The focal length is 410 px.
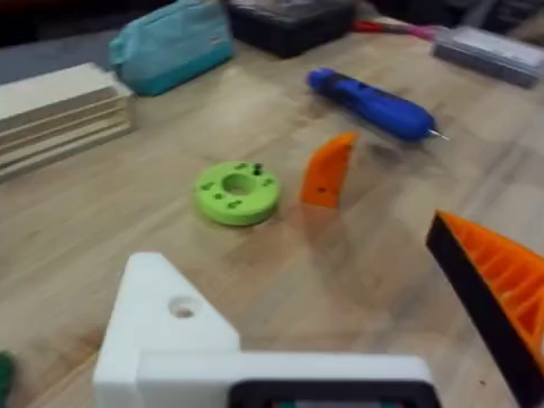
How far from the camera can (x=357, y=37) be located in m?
0.869

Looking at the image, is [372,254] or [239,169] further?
[239,169]

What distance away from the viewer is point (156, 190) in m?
0.444

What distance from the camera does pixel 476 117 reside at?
0.649 meters

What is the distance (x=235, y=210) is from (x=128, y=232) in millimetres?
107

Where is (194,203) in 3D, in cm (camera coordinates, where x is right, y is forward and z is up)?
(-8.3, 43.5, 0.1)

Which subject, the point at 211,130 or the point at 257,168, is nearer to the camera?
the point at 257,168

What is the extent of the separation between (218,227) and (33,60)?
1.234 m

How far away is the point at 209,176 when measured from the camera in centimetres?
43.9

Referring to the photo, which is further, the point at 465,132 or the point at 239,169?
the point at 465,132

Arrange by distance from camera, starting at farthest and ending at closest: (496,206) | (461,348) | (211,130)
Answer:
1. (211,130)
2. (496,206)
3. (461,348)

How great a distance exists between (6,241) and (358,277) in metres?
0.330

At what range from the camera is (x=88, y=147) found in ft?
1.597

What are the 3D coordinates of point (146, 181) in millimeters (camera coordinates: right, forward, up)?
(-141, 454, 25)

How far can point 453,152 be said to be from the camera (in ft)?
1.857

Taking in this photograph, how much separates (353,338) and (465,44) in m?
0.669

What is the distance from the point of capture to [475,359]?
33.5cm

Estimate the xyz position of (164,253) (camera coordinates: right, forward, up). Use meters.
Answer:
(-0.100, 0.379, -0.046)

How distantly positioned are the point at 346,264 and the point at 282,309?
8.2cm

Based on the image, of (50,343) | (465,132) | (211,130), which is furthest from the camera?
(465,132)

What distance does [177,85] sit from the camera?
0.634 metres

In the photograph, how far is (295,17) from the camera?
2.414ft

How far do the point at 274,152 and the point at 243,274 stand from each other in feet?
0.663
